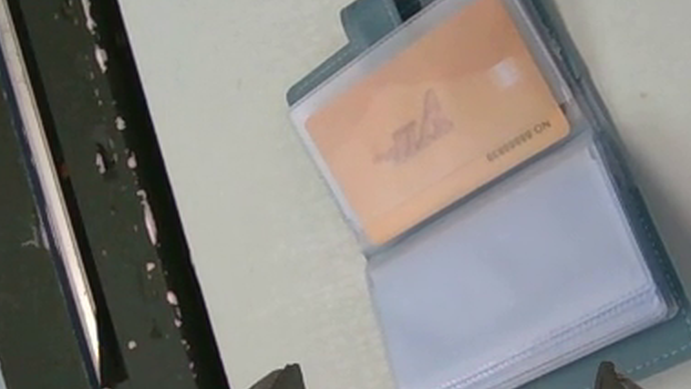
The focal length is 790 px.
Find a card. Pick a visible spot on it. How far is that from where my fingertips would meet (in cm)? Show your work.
Where the fingertips would meet: pixel (445, 387), depth ≈ 14.9 cm
Card: pixel (449, 114), depth ≈ 27.2 cm
Ahead = object depth - fingertip depth = 27.2 - 14.9 = 12.3 cm
Right of the fingertips ≈ 0.0 cm
Down from the fingertips ≈ -8.0 cm
Straight-line distance = √(ahead² + right² + down²) = √(12.3² + 0.0² + (-8.0)²) = 14.7 cm
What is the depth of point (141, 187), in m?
0.346
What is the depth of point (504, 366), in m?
0.251
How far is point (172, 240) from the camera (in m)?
0.347
